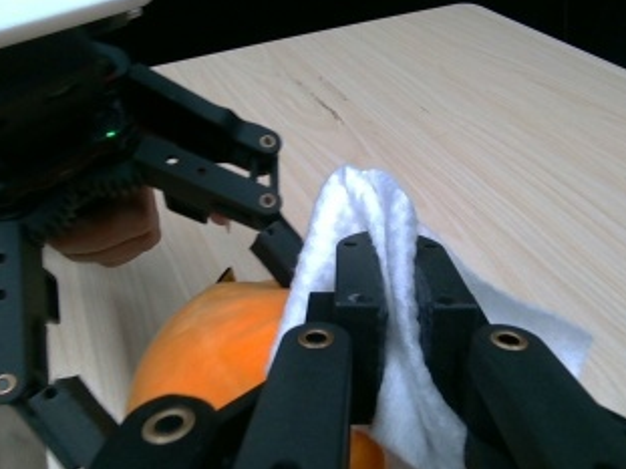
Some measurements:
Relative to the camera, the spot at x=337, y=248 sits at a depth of 9.5 centimetres.
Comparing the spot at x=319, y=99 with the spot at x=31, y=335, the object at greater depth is the spot at x=319, y=99.
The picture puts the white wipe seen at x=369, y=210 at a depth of 11.0 centimetres.
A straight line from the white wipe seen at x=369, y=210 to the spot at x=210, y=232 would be 21.6 centimetres long.
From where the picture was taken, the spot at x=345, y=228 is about 11.5 centimetres away.
